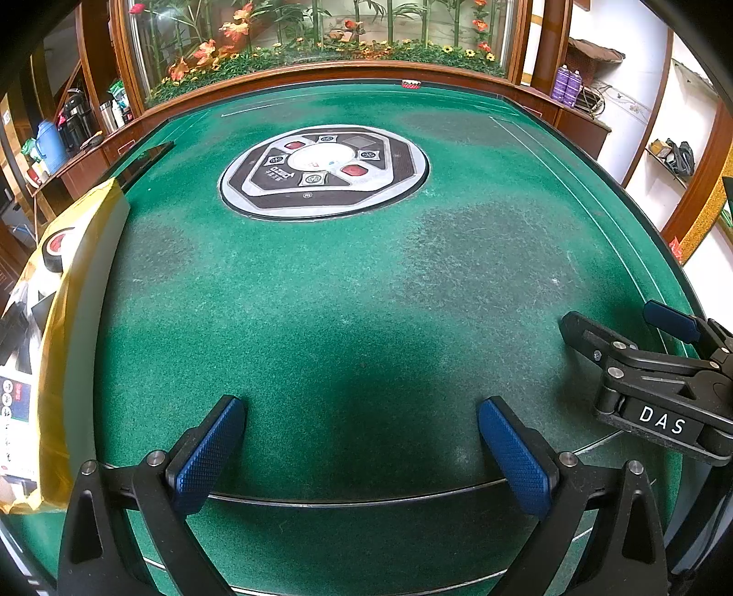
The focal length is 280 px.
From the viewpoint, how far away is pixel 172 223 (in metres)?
0.185

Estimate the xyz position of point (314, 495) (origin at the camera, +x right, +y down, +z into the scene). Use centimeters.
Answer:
(-1.9, 7.0, 9.3)

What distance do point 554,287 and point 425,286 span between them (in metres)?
0.089

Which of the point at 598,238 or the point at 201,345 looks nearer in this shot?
the point at 201,345

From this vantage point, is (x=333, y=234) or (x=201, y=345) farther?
(x=333, y=234)

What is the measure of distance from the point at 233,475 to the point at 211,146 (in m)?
0.360

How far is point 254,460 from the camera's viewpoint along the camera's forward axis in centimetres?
10.0

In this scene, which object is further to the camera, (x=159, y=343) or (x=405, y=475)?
(x=159, y=343)

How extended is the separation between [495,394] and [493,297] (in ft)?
0.183

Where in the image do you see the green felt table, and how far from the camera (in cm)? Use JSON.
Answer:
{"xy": [366, 284], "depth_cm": 14.8}

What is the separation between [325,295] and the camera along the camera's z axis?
5.67 inches

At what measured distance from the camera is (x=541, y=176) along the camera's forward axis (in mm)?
233

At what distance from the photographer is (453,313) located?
139 millimetres

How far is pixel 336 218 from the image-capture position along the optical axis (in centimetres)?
17.8

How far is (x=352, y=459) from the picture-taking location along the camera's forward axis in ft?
0.334

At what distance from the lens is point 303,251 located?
16.2cm

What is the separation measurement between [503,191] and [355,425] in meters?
0.221

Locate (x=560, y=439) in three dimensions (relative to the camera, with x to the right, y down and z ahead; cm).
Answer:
(9.5, 5.9, 10.1)

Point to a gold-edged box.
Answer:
[68, 294]
